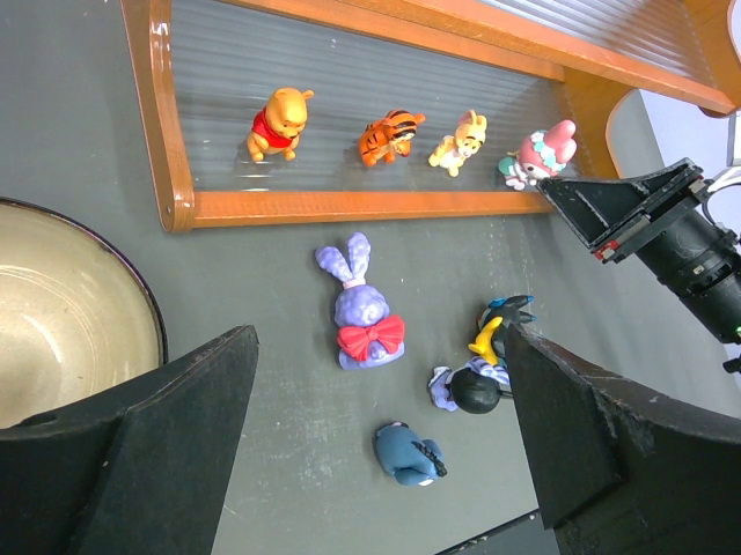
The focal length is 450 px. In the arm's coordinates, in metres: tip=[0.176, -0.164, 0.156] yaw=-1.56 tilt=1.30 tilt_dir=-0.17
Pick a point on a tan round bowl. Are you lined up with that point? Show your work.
Tan round bowl: pixel (81, 320)
Spot straight below the gripper: (243, 386)
Error right in the picture ≈ -0.087 m
Error up in the picture ≈ 0.019 m
Picture right, in the arm's axes = (cos(yaw), sin(yaw)) = (cos(-1.56), sin(-1.56)) = (0.011, -1.000)
Picture up, in the arm's axes = (-sin(yaw), cos(yaw)) = (1.000, 0.011)
Move = error right * picture right + error up * picture up = -0.087 * (0.011, -1.000) + 0.019 * (1.000, 0.011) = (0.018, 0.087) m
Goal = tip + move = (0.176, -0.164) + (0.018, 0.087) = (0.194, -0.077) m
Length of the move = sqrt(0.018^2 + 0.087^2) = 0.089 m
Lined up (within 0.02 m)? 0.089 >= 0.02, so no
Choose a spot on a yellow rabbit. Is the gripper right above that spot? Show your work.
Yellow rabbit: pixel (456, 149)
Spot straight below the gripper: (243, 386)
Error right in the picture ≈ 0.135 m
Error up in the picture ≈ 0.194 m
Picture right, in the arm's axes = (cos(yaw), sin(yaw)) = (cos(-1.56), sin(-1.56)) = (0.011, -1.000)
Picture up, in the arm's axes = (-sin(yaw), cos(yaw)) = (1.000, 0.011)
Move = error right * picture right + error up * picture up = 0.135 * (0.011, -1.000) + 0.194 * (1.000, 0.011) = (0.195, -0.133) m
Goal = tip + move = (0.176, -0.164) + (0.195, -0.133) = (0.371, -0.297) m
Length of the move = sqrt(0.195^2 + (-0.133)^2) = 0.236 m
Lined up (within 0.02 m)? 0.236 >= 0.02, so no
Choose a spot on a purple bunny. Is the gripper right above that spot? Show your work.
Purple bunny: pixel (372, 334)
Spot straight below the gripper: (243, 386)
Error right in the picture ≈ 0.068 m
Error up in the picture ≈ 0.035 m
Picture right, in the arm's axes = (cos(yaw), sin(yaw)) = (cos(-1.56), sin(-1.56)) = (0.011, -1.000)
Picture up, in the arm's axes = (-sin(yaw), cos(yaw)) = (1.000, 0.011)
Move = error right * picture right + error up * picture up = 0.068 * (0.011, -1.000) + 0.035 * (1.000, 0.011) = (0.036, -0.068) m
Goal = tip + move = (0.176, -0.164) + (0.036, -0.068) = (0.212, -0.232) m
Length of the move = sqrt(0.036^2 + (-0.068)^2) = 0.077 m
Lined up (within 0.02 m)? 0.077 >= 0.02, so no
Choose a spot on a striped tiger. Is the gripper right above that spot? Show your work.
Striped tiger: pixel (387, 138)
Spot straight below the gripper: (243, 386)
Error right in the picture ≈ 0.065 m
Error up in the picture ≈ 0.170 m
Picture right, in the arm's axes = (cos(yaw), sin(yaw)) = (cos(-1.56), sin(-1.56)) = (0.011, -1.000)
Picture up, in the arm's axes = (-sin(yaw), cos(yaw)) = (1.000, 0.011)
Move = error right * picture right + error up * picture up = 0.065 * (0.011, -1.000) + 0.170 * (1.000, 0.011) = (0.171, -0.063) m
Goal = tip + move = (0.176, -0.164) + (0.171, -0.063) = (0.347, -0.227) m
Length of the move = sqrt(0.171^2 + (-0.063)^2) = 0.182 m
Lined up (within 0.02 m)? 0.182 >= 0.02, so no
